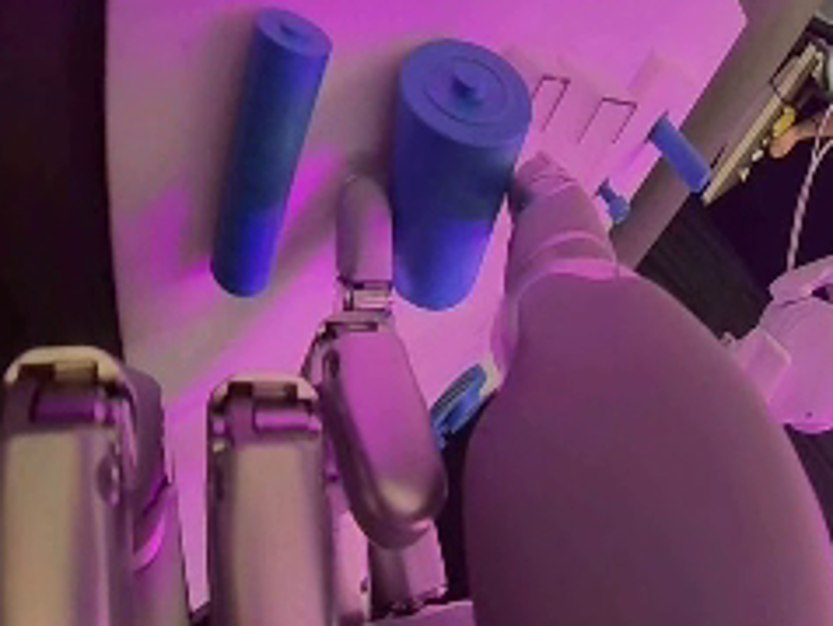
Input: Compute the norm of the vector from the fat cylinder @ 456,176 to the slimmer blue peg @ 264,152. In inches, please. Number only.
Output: 1.9
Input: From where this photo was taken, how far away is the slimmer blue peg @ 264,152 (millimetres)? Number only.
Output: 79
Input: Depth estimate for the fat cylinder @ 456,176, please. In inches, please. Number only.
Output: 4.4
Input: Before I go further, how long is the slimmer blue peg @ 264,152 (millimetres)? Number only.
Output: 48
